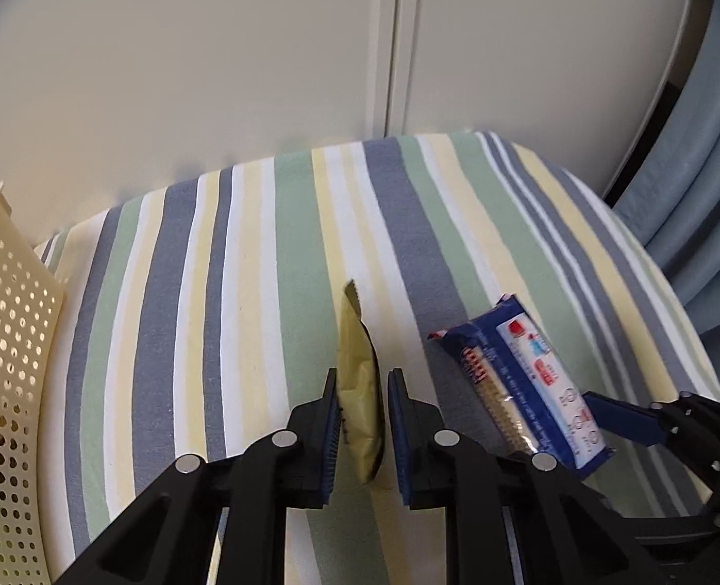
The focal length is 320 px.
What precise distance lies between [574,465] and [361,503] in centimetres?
10.3

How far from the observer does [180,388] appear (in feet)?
0.483

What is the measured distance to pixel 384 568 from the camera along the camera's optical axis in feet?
0.342

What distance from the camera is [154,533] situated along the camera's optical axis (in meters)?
0.042

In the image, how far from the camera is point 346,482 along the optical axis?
128mm

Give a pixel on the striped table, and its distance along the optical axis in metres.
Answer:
[242,271], 0.189 metres

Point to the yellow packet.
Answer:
(360, 373)

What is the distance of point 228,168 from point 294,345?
17.1 centimetres

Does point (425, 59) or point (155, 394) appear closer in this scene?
point (155, 394)

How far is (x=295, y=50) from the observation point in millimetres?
179

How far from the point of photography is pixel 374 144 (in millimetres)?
256

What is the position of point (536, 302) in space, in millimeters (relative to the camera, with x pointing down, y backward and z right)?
(6, -187, 117)

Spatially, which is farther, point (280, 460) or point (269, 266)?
point (269, 266)

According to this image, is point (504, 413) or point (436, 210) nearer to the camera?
point (504, 413)

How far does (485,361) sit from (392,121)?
22.0 cm

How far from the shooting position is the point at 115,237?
0.660 ft

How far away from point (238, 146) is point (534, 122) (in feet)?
1.010

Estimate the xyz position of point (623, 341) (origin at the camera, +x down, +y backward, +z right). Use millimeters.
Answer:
(35, -173, 194)

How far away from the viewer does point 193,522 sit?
0.047 metres
